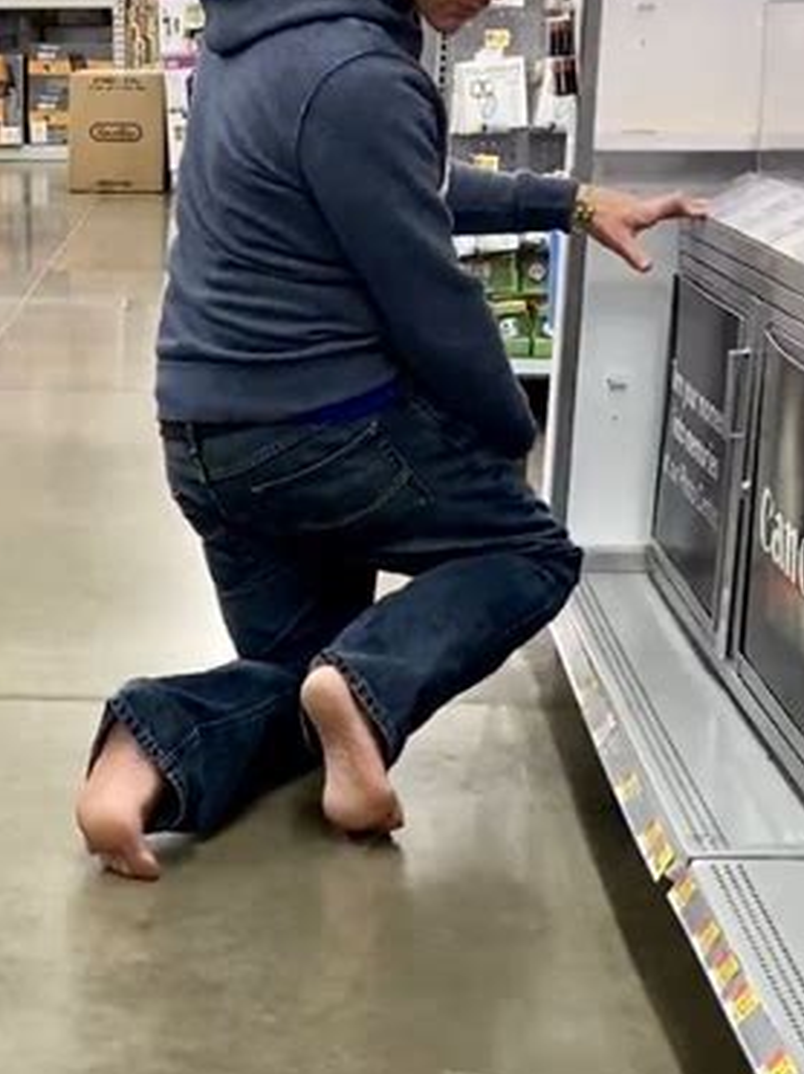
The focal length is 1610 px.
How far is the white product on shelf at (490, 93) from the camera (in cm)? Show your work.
Edge pixels: (491, 52), (491, 133)
True size ≈ 24.2 cm
Size in the image = 133 - 52 = 81 px
Depth = focal length × true size / size in the image = 1610 × 24.2 / 81 = 481.0 cm
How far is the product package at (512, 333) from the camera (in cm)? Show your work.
Edge pixels: (509, 300), (518, 359)
True size ≈ 18.5 cm
Size in the image = √((518 - 509)² + (359 - 300)²) = 60 px
Depth = focal length × true size / size in the image = 1610 × 18.5 / 60 = 496.4 cm
